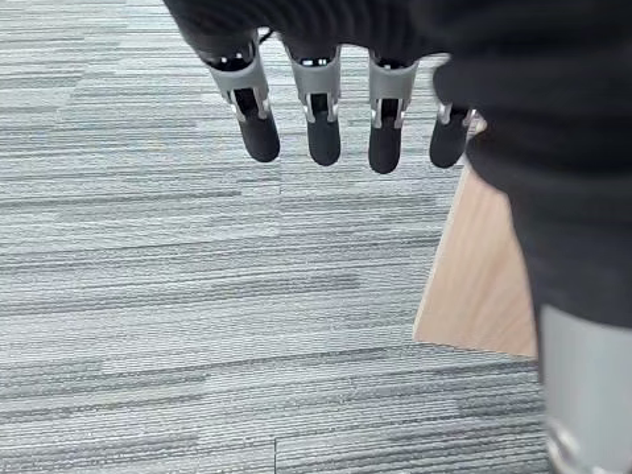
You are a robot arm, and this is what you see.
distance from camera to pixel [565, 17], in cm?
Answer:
The depth is 5 cm.
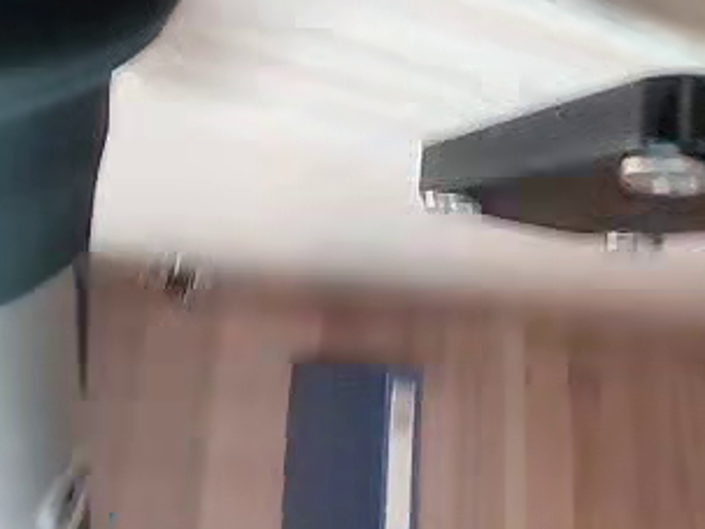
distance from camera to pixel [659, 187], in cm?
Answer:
The depth is 12 cm.
